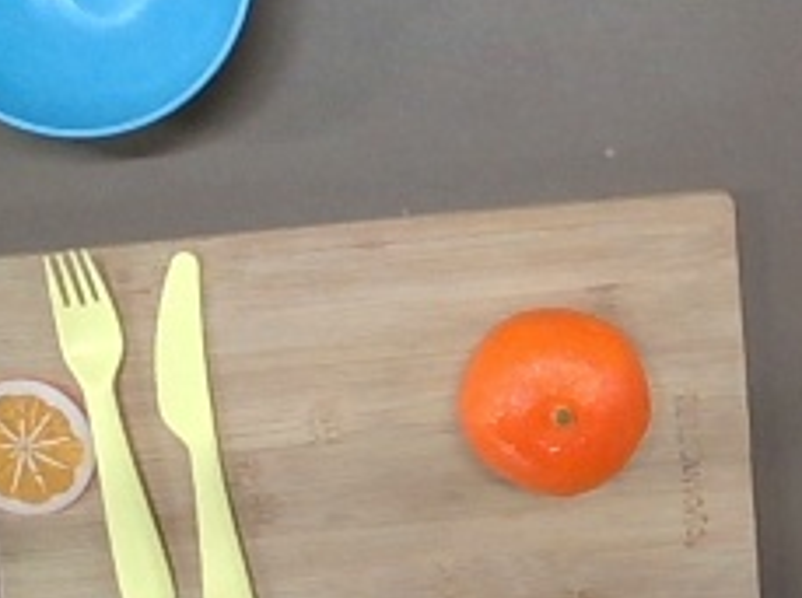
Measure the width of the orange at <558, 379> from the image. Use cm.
about 7.3 centimetres

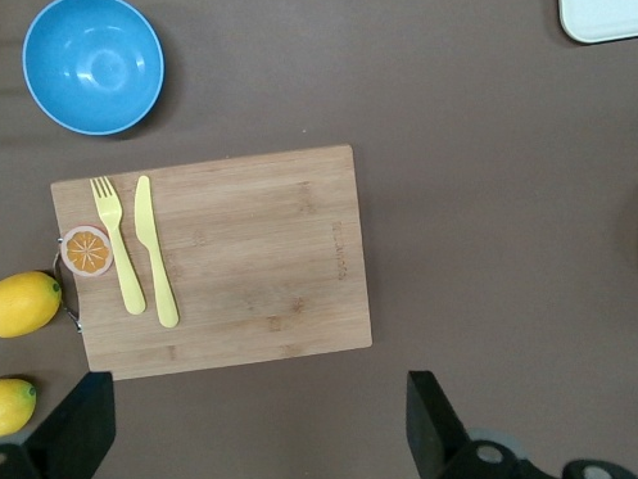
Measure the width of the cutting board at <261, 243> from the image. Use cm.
about 32.3 centimetres

